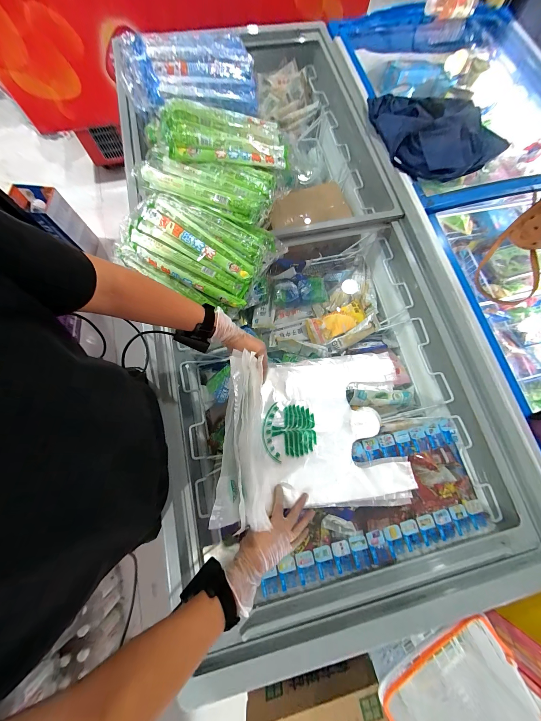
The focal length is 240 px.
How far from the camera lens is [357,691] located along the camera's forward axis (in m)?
0.579

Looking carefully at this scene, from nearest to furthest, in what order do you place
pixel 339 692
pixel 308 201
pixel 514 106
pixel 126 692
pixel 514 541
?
pixel 126 692 < pixel 514 541 < pixel 339 692 < pixel 308 201 < pixel 514 106

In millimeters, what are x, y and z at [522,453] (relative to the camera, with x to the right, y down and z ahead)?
(571, 210, 552)

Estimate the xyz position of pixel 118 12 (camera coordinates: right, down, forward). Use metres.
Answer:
(-0.592, -1.361, 0.953)

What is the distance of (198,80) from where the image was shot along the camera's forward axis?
62.0 centimetres

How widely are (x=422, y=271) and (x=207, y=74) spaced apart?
77.3 centimetres

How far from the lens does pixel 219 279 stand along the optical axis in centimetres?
53.8

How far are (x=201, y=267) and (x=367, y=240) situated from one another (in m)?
0.572

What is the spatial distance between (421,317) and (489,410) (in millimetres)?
283

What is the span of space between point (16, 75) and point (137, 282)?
5.353ft

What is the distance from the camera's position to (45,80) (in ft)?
3.610

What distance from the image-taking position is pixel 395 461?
0.541 meters

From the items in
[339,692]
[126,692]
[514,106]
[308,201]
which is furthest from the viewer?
[514,106]

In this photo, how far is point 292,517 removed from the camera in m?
0.468

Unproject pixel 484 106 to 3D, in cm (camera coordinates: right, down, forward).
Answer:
(93.8, -111.1, 106.9)

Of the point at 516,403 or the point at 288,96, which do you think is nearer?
the point at 516,403

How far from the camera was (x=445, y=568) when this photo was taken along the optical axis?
48.4 centimetres

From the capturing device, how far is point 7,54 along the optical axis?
3.353ft

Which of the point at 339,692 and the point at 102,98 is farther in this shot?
the point at 102,98

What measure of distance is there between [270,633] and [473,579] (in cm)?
40.9

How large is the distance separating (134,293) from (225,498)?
34.8 cm

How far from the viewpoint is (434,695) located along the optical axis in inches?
28.25
